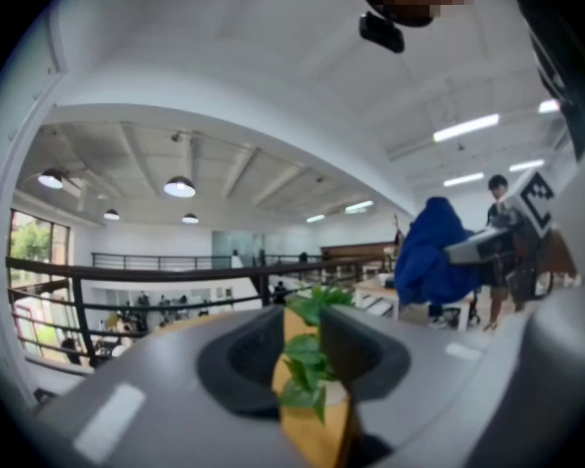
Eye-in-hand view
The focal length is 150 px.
Q: Tell me how far into the scene point 222,195 sits, measured from the camera.
A: 20.6 ft
Q: What's the z-distance of point 343,101 from the camera?
A: 6.8 ft
Q: Give the depth of point 367,233 relative to the camera.
A: 20.0 ft
Q: Can you tell how far point 243,287 is from the camera?
A: 16.7 ft
